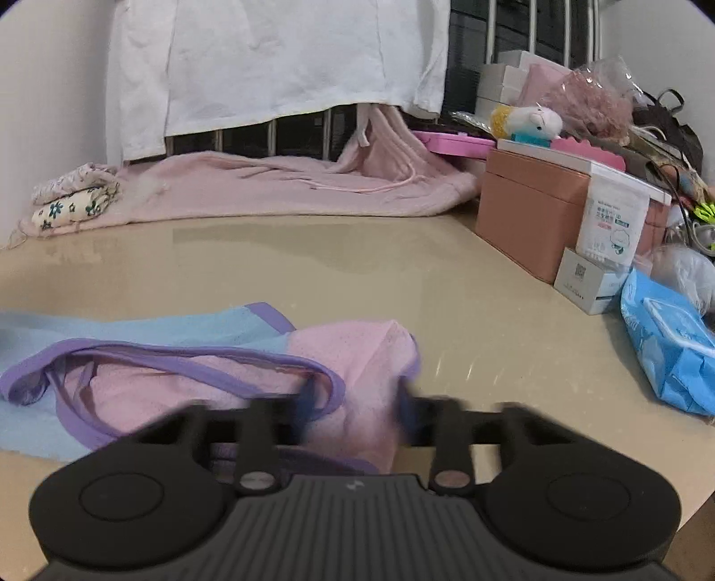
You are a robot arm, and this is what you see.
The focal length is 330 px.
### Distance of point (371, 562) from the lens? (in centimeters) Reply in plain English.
Along the camera's viewing axis, point (371, 562) is 3.7cm out.

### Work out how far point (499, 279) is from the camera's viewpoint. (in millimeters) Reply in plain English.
The z-distance from the camera to point (499, 279) is 329mm.

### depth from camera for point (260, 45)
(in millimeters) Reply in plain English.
The camera is separated from point (260, 45) by 549mm.

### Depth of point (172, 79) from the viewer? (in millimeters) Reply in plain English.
Point (172, 79) is at a depth of 544mm.

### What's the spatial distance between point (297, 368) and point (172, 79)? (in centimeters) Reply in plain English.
In the real scene, point (297, 368) and point (172, 79) are separated by 75.7cm, point to point.

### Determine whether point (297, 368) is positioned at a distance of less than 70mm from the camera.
no

